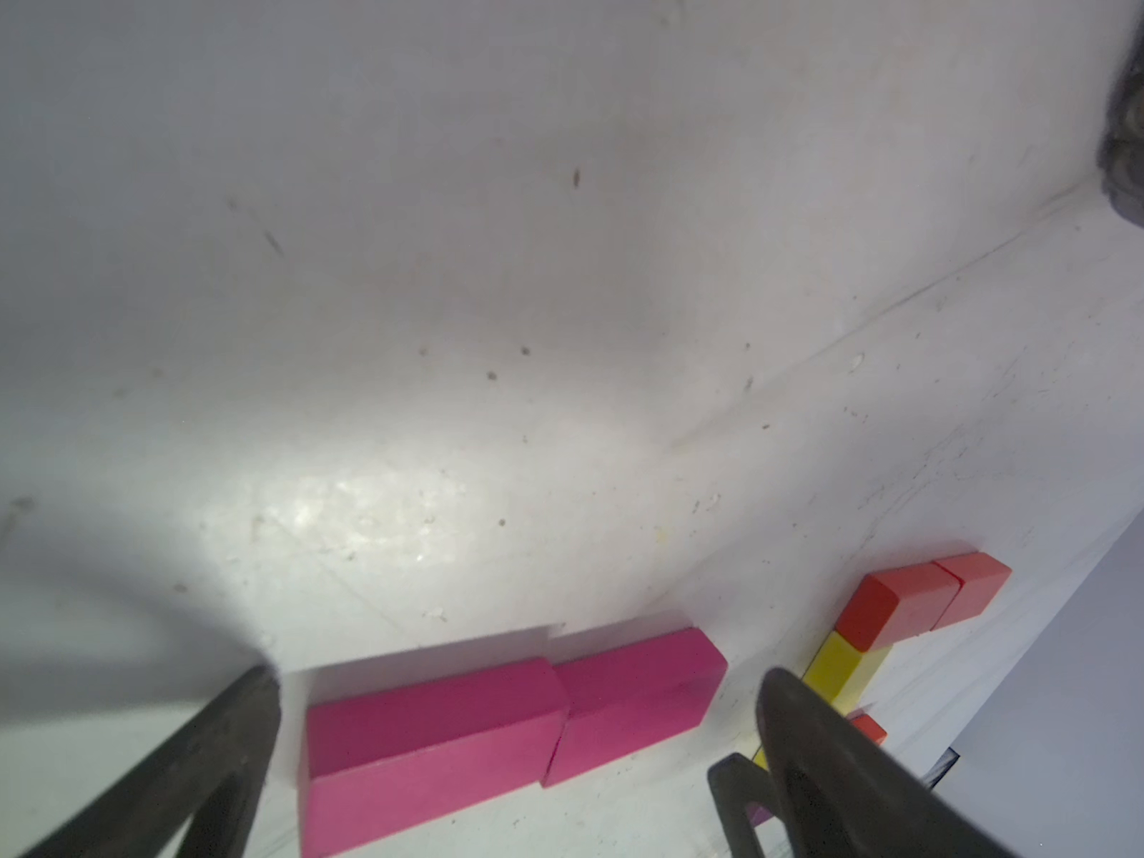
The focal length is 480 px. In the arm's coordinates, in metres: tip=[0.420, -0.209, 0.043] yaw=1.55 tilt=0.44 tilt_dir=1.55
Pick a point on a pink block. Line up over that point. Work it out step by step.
Pink block: pixel (417, 752)
Going straight down, the gripper lands at: (484, 612)
Error right in the image: about -0.021 m
Error up in the image: about -0.015 m
Image right, in the arm's axes = (cos(yaw), sin(yaw)) = (cos(1.55), sin(1.55)) = (0.021, 1.000)
Image up, in the arm's axes = (-sin(yaw), cos(yaw)) = (-1.000, 0.021)
Move = error right * image right + error up * image up = -0.021 * (0.021, 1.000) + (-0.015) * (-1.000, 0.021) = (0.015, -0.021) m
Goal = tip + move = (0.420, -0.209) + (0.015, -0.021) = (0.435, -0.230) m
Distance to move = sqrt(0.015^2 + (-0.021)^2) = 0.026 m
Lined up already (within 0.02 m)? 0.026 >= 0.02, so no
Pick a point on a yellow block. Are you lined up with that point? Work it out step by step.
Yellow block: pixel (842, 668)
Going straight down, the gripper lands at: (484, 612)
Error right in the image: about 0.164 m
Error up in the image: about -0.102 m
Image right, in the arm's axes = (cos(yaw), sin(yaw)) = (cos(1.55), sin(1.55)) = (0.021, 1.000)
Image up, in the arm's axes = (-sin(yaw), cos(yaw)) = (-1.000, 0.021)
Move = error right * image right + error up * image up = 0.164 * (0.021, 1.000) + (-0.102) * (-1.000, 0.021) = (0.105, 0.162) m
Goal = tip + move = (0.420, -0.209) + (0.105, 0.162) = (0.525, -0.047) m
Distance to move = sqrt(0.105^2 + 0.162^2) = 0.193 m
Lined up (within 0.02 m)? 0.193 >= 0.02, so no
